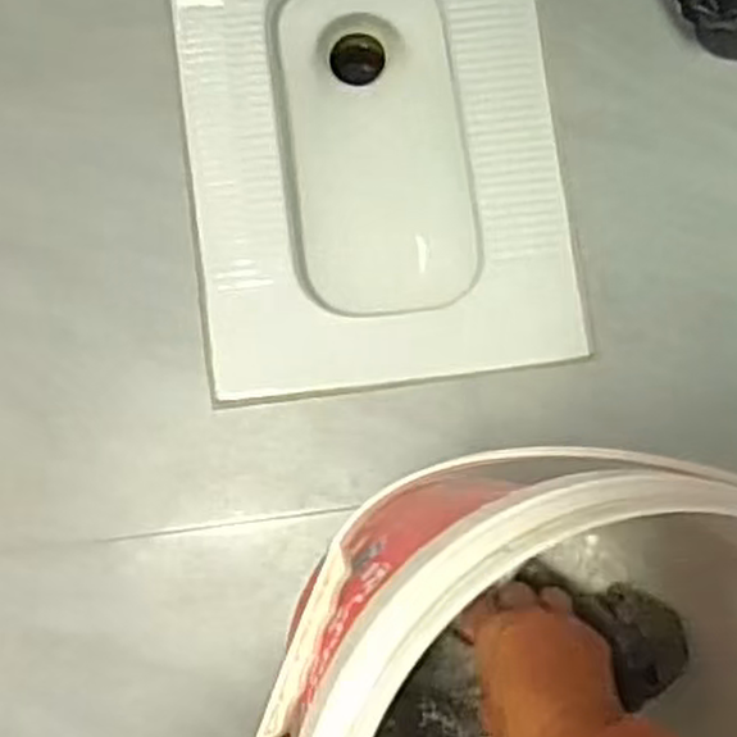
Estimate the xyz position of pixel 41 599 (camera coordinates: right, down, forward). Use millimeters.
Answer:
(-379, 267, 1166)

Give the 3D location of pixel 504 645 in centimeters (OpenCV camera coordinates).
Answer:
(7.0, 14.2, 51.2)

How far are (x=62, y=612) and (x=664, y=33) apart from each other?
983mm

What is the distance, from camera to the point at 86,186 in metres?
1.23

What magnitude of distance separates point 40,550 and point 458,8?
834 millimetres

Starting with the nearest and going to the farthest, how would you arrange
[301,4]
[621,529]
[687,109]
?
[621,529] < [687,109] < [301,4]

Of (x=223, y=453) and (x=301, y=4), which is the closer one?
(x=223, y=453)

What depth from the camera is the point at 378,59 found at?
144.4 centimetres

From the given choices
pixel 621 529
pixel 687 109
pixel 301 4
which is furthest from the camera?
pixel 301 4

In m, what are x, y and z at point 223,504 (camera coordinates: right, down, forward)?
(-0.169, 0.159, 1.168)

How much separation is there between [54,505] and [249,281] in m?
0.35

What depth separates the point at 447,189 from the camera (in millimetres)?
1251

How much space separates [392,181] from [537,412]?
0.36 metres

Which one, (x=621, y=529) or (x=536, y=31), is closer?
(x=621, y=529)

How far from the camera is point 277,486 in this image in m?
1.18

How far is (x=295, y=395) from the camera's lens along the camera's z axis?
1197 millimetres

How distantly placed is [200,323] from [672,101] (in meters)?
0.63

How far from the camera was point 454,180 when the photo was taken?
1.25 m

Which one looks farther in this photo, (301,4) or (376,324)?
(301,4)

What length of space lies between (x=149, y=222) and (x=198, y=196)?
0.223ft

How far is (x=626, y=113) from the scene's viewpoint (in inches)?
45.63

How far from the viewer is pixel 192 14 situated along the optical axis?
4.072ft

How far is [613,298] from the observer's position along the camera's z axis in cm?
117.9
